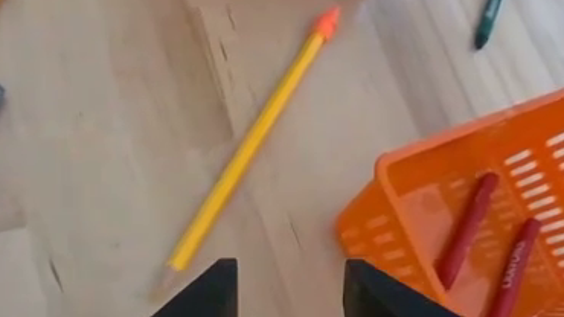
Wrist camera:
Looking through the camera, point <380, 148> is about 26 centimeters away.
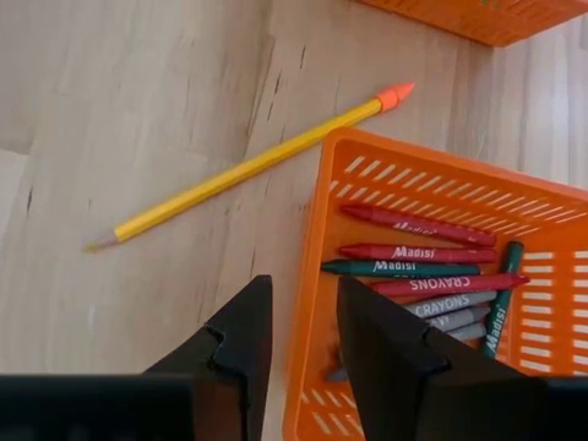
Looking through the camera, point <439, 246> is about 22 centimeters away.
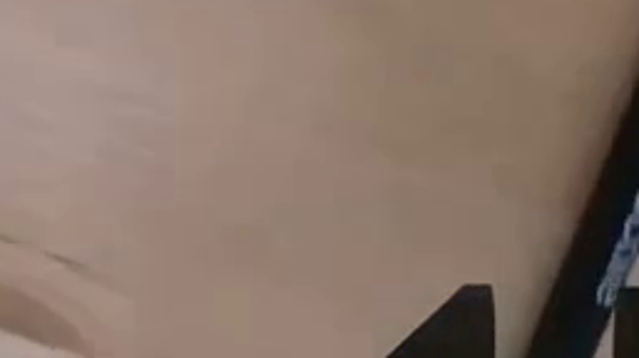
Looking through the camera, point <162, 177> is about 13 centimeters away.
